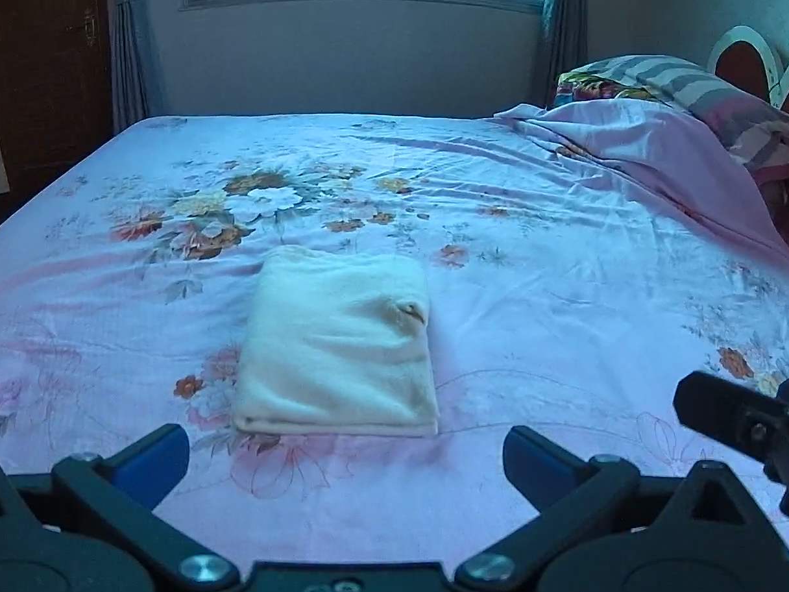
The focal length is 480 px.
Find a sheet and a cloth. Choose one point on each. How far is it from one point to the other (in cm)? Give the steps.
Sheet: at (588, 278), depth ≈ 62.7 cm
Cloth: at (339, 346), depth ≈ 46.3 cm
Gap in the image plane ≈ 36.1 cm
Depth gap = 62.7 - 46.3 = 16.4 cm
Total distance = √(gap in the image plane² + depth gap²) = √(36.1² + 16.4²) = 39.7 cm
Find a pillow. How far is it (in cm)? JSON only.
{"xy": [692, 96], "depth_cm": 85.3}
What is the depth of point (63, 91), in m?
1.950
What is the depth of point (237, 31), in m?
1.835
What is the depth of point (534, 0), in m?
1.699
